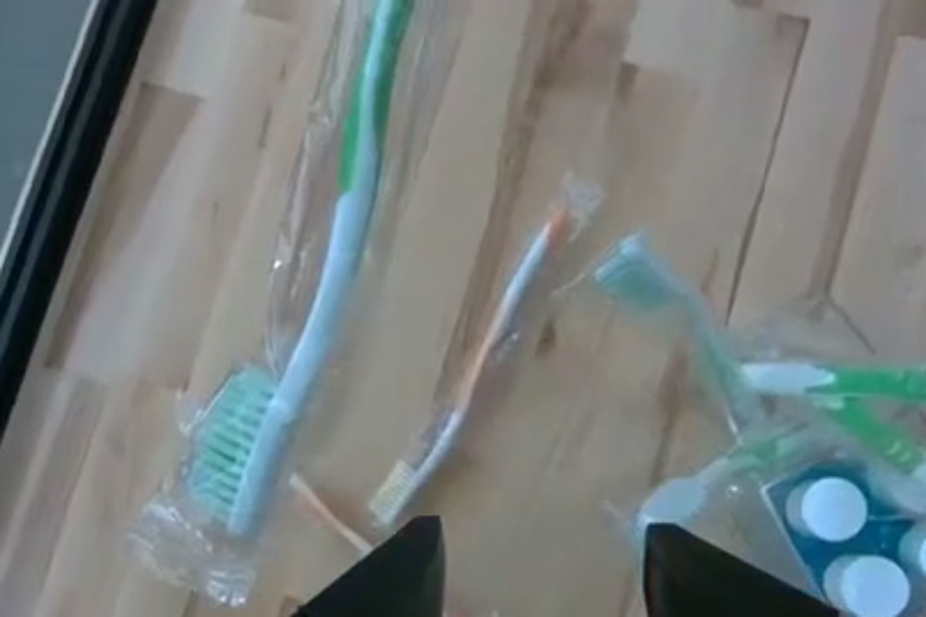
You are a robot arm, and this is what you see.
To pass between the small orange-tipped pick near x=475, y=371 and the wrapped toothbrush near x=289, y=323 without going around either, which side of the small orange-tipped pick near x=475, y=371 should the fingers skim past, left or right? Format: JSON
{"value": "left"}
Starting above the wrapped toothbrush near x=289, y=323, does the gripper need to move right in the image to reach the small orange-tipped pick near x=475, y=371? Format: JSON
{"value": "yes"}
